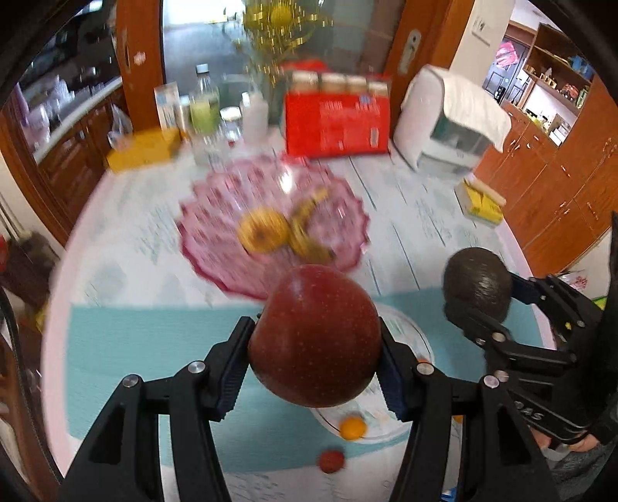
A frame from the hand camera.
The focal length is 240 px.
[request] Please determine how far apart pixel [489, 377] and pixel [369, 96] are. Give it in millimeters. Format: JSON
[reply] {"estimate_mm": 575}
[request] Of the two, pixel [399, 80] and pixel [478, 275], which is closest to the camera? Format: JSON
[reply] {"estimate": "pixel [478, 275]"}
[request] distance camera pixel [470, 180]
Give it in millimeters. Format: JSON
[reply] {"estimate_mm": 491}
[request] Let me know the depth of pixel [369, 96]. Give it in millimeters. Format: JSON
[reply] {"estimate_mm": 440}
[request] Say the depth of pixel [489, 377]. Give it in millimeters. Format: JSON
[reply] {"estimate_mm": 61}
